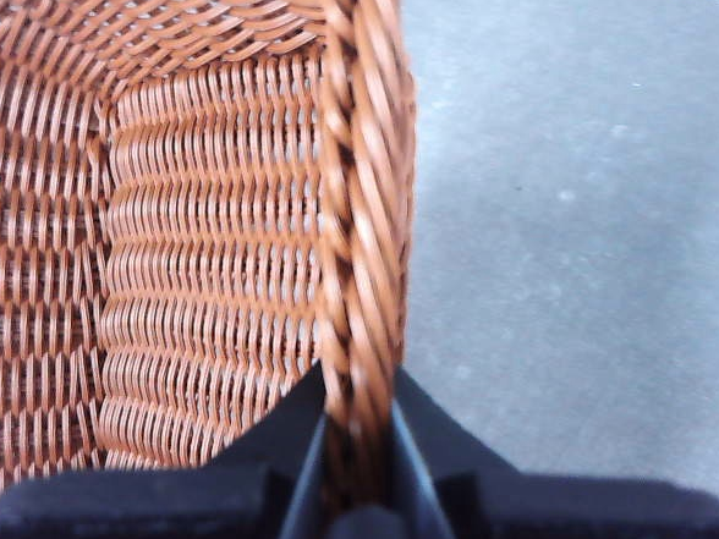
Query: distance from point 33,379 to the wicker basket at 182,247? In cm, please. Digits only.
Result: 8.2
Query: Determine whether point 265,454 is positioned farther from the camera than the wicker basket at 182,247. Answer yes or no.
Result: No
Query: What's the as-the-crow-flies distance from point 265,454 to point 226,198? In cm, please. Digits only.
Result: 13.4
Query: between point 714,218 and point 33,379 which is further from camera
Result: point 714,218
